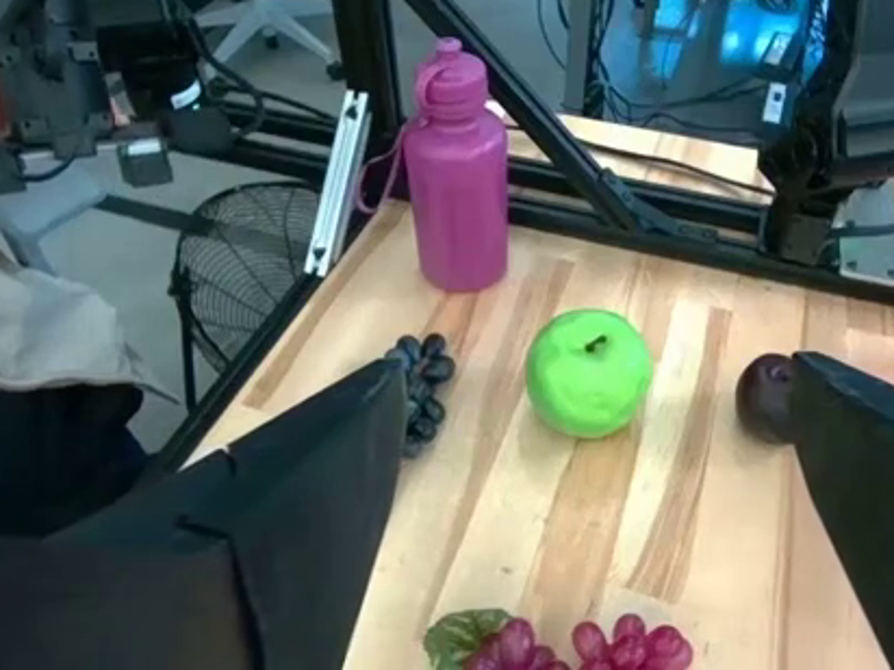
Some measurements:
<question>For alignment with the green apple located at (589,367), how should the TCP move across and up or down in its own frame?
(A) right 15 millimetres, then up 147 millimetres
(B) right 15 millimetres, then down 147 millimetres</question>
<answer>B</answer>
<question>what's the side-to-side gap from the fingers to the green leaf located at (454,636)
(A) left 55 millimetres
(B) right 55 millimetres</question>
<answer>A</answer>
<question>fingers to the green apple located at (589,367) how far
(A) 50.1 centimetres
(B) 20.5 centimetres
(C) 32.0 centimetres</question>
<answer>C</answer>
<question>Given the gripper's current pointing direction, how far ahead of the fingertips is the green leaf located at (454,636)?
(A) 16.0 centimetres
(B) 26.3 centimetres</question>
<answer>A</answer>
